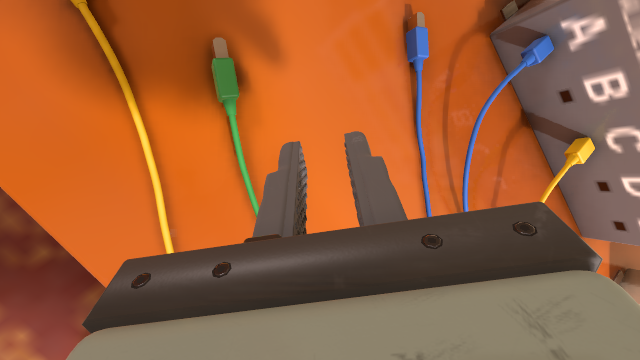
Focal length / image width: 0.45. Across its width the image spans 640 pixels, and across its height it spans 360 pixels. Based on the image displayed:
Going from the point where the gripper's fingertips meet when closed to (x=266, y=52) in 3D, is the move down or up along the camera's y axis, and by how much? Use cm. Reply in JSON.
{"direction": "up", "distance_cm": 7.9}

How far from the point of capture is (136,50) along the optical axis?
0.188 m

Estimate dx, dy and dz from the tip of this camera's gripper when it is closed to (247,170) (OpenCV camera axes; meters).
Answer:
(-0.055, 0.008, 0.053)

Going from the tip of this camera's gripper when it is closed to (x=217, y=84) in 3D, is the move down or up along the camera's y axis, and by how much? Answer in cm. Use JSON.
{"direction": "up", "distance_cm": 4.7}

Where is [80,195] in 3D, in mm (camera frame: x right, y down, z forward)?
(-141, 9, 178)

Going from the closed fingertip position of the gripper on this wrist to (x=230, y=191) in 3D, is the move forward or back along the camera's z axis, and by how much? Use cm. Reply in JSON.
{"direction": "forward", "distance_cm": 4.8}

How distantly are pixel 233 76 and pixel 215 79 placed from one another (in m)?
0.012

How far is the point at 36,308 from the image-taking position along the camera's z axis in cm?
79.3

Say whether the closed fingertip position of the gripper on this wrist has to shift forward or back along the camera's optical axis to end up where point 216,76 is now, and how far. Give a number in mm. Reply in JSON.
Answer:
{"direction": "forward", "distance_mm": 30}

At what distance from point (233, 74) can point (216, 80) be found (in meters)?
0.012

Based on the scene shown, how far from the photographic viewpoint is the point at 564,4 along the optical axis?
0.811 feet

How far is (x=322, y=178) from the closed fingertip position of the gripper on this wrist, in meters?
0.077

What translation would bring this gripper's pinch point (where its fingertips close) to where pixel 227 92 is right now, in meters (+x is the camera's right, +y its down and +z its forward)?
(-0.063, -0.042, 0.032)

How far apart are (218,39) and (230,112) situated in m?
0.047

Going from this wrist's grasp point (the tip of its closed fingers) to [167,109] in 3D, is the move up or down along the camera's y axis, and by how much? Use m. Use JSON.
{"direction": "up", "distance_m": 0.031}

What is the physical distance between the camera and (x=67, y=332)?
820 millimetres

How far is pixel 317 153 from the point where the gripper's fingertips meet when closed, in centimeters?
7.4

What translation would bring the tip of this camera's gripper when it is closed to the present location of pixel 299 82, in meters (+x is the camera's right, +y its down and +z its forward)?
(-0.018, -0.060, 0.067)

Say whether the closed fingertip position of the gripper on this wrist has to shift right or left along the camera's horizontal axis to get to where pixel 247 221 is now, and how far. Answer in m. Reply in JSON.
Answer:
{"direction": "left", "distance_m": 0.055}

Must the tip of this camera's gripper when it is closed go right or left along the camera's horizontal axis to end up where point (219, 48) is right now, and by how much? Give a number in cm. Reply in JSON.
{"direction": "left", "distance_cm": 6.8}
